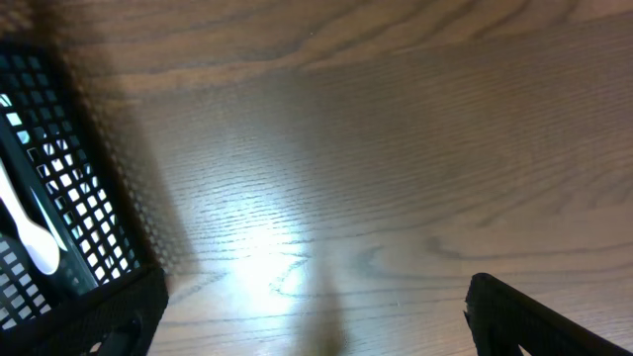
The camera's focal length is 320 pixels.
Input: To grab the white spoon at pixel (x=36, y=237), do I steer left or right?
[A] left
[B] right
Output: A
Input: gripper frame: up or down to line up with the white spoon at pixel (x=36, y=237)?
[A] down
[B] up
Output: A
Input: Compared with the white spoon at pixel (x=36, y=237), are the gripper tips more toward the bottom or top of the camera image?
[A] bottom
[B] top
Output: A
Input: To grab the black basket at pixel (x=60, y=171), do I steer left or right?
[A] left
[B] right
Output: A
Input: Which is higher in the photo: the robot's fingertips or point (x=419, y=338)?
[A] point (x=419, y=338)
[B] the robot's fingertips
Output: B
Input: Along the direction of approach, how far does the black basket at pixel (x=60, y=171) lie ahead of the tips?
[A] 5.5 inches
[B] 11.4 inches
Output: A
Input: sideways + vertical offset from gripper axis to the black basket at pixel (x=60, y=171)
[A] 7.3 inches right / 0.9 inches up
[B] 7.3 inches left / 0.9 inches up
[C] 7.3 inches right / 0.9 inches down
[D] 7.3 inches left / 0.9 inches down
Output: D
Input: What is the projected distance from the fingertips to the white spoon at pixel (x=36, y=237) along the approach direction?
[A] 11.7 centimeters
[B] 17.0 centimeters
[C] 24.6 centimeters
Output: B
